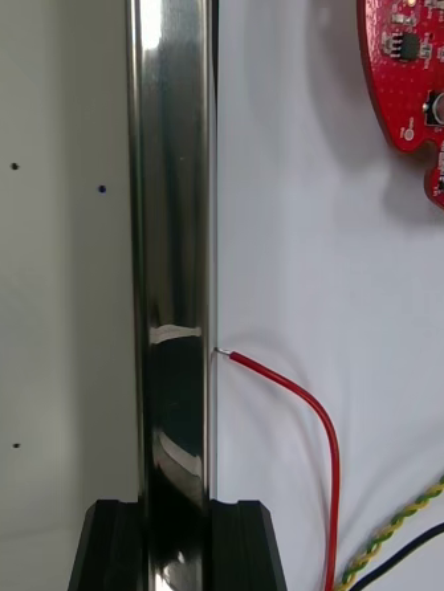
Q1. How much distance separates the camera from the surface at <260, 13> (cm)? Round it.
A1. 13 cm

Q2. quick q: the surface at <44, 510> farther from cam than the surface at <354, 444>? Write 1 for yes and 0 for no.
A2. 0

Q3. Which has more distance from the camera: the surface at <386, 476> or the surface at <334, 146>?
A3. the surface at <386, 476>

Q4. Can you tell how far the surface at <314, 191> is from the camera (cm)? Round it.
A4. 15 cm

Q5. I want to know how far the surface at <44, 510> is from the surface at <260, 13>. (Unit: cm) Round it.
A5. 15 cm

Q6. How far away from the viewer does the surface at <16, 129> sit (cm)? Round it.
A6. 12 cm

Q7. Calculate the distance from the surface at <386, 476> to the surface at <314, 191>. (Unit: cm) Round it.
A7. 10 cm

